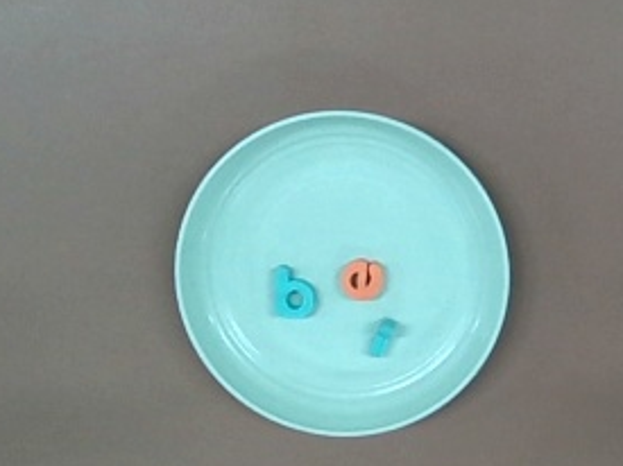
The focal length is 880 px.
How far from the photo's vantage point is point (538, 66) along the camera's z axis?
0.506 metres

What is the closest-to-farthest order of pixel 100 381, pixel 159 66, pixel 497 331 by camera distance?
pixel 497 331 < pixel 159 66 < pixel 100 381

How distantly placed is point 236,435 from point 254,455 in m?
0.018

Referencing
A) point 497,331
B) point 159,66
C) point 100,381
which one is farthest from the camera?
point 100,381

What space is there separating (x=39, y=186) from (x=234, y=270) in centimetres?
13.2

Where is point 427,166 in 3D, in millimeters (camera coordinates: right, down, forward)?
(69, -39, 513)

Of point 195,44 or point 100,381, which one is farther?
point 100,381

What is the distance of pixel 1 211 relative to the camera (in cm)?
57.8

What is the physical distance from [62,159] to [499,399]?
1.013 feet

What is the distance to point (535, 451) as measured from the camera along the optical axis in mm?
545

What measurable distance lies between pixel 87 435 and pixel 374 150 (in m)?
0.267

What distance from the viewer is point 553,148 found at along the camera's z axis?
512mm

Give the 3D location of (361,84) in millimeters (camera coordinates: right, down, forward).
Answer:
(31, -88, 526)

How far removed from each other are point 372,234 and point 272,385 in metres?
0.114

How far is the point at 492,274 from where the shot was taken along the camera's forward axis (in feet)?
1.679

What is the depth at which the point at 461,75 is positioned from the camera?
20.28 inches

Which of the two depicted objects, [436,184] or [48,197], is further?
[48,197]

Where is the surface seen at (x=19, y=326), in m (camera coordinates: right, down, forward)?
(-0.182, 0.060, 0.589)

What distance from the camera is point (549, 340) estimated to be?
0.532 m

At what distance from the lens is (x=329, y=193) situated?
20.96 inches

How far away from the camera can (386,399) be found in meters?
0.544

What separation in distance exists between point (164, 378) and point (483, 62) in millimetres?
283
